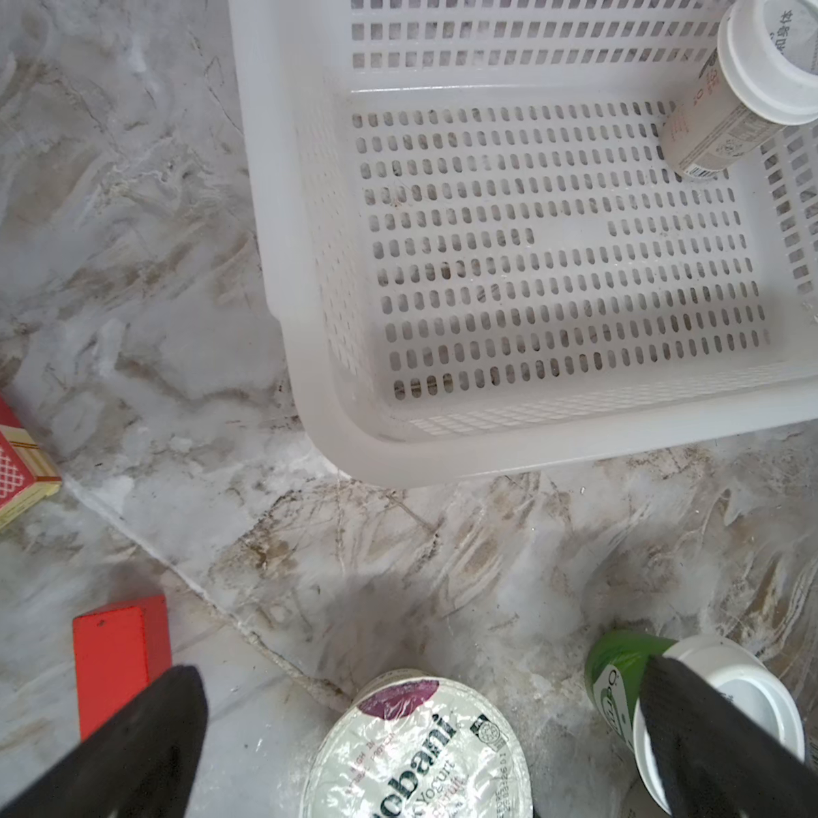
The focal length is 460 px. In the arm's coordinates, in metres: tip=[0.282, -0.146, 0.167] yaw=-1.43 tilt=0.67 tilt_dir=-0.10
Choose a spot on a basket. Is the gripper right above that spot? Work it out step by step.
Basket: at (529, 302)
Going straight down, the gripper lands at: (374, 579)
Error right in the image ≈ 0.089 m
Error up in the image ≈ 0.147 m
Image right, in the arm's axes = (cos(yaw), sin(yaw)) = (cos(-1.43), sin(-1.43)) = (0.140, -0.990)
Image up, in the arm's axes = (-sin(yaw), cos(yaw)) = (0.990, 0.140)
Move = error right × image right + error up × image up = 0.089 × (0.140, -0.990) + 0.147 × (0.990, 0.140) = (0.158, -0.068) m
New position = tip + move = (0.282, -0.146) + (0.158, -0.068) = (0.440, -0.214) m
Length of the move = √(0.158² + (-0.068)²) = 0.172 m
Lined up (within 0.02 m)? 0.172 ≥ 0.02, so no
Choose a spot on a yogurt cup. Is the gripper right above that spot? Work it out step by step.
Yogurt cup: at (420, 754)
Going straight down, the gripper lands at: (374, 579)
Error right in the image ≈ 0.016 m
Error up in the image ≈ -0.058 m
Image right, in the arm's axes = (cos(yaw), sin(yaw)) = (cos(-1.43), sin(-1.43)) = (0.140, -0.990)
Image up, in the arm's axes = (-sin(yaw), cos(yaw)) = (0.990, 0.140)
Move = error right × image right + error up × image up = 0.016 × (0.140, -0.990) + (-0.058) × (0.990, 0.140) = (-0.055, -0.024) m
New position = tip + move = (0.282, -0.146) + (-0.055, -0.024) = (0.227, -0.170) m
Length of the move = √((-0.055)² + (-0.024)²) = 0.060 m
Lined up (within 0.02 m)? 0.060 ≥ 0.02, so no
